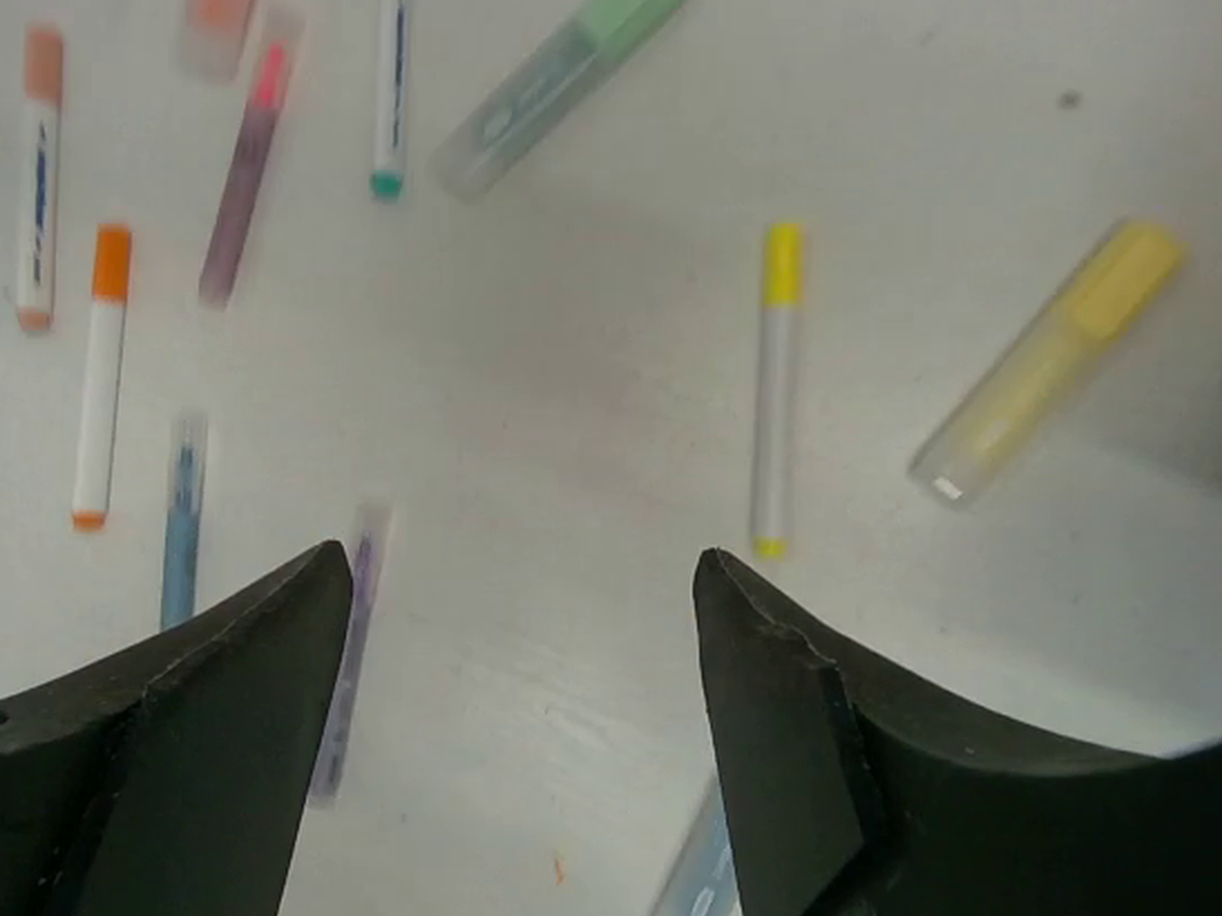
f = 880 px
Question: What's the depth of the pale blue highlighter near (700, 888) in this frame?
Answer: 32.3 centimetres

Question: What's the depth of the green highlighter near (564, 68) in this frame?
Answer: 32.4 centimetres

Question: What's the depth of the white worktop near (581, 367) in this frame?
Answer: 33.6 centimetres

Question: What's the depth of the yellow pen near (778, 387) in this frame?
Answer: 32.4 centimetres

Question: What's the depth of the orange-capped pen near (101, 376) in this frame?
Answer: 35.3 centimetres

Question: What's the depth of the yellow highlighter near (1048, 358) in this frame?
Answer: 30.7 centimetres

